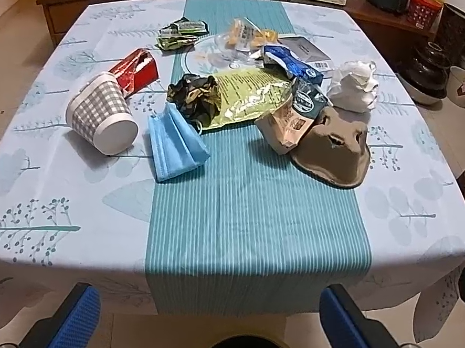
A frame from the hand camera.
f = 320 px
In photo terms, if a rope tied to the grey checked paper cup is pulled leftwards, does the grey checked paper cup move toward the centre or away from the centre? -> Away from the centre.
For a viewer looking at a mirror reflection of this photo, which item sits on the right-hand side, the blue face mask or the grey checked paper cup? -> The grey checked paper cup.
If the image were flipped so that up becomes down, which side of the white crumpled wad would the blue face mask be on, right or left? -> Left.
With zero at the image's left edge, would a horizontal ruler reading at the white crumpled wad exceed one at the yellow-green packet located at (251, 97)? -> Yes.
